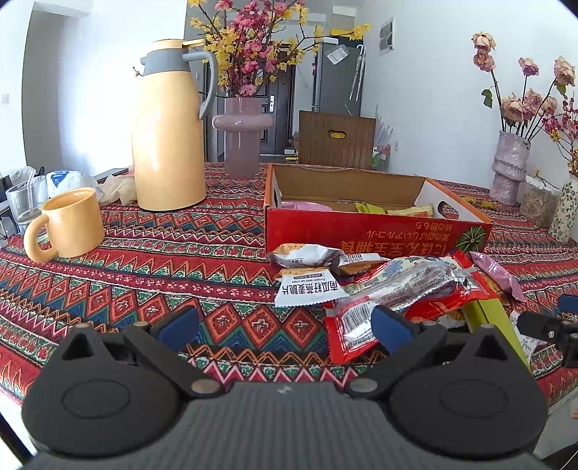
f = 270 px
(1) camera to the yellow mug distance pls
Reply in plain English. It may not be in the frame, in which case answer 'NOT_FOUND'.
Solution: The camera sees the yellow mug at a depth of 27.8 cm.
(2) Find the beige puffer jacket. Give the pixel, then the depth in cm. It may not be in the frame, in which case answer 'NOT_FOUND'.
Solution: NOT_FOUND
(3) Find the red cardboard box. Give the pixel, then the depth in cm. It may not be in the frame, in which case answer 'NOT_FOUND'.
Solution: [361, 230], 30.2 cm
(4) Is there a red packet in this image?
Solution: yep
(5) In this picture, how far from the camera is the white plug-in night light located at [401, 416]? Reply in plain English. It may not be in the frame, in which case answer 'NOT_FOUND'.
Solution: NOT_FOUND
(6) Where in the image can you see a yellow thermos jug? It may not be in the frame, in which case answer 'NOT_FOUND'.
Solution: [168, 127]
